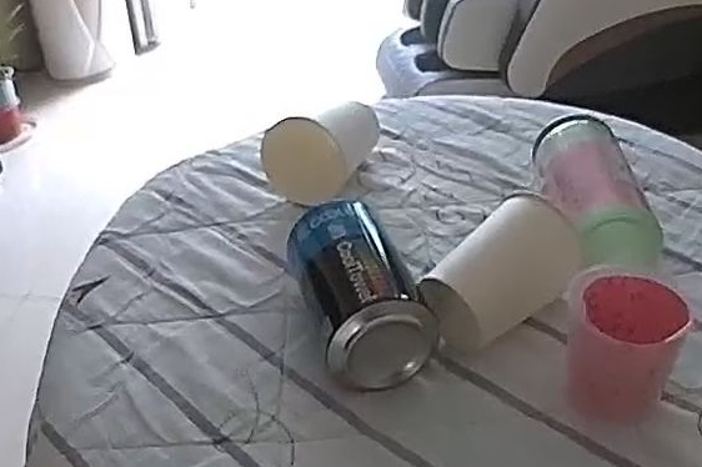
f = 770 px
Can u tell how long the pink cup at (638, 310) is
Tell me briefly. Probably 0.083 meters.
What width must the gripper clear to close on the white paper cup at (520, 260)? Tell me briefly. I'd estimate 0.059 meters.
open gripper how much for the dark CoolTowel tin can? Tell me briefly. Around 0.051 meters, I'd say.
Find the depth of the pink cup at (638, 310). Tell me briefly. Depth: 0.414 meters.
Estimate the actual length of the white paper cup at (520, 260). Tell me briefly. My estimate is 0.100 meters.
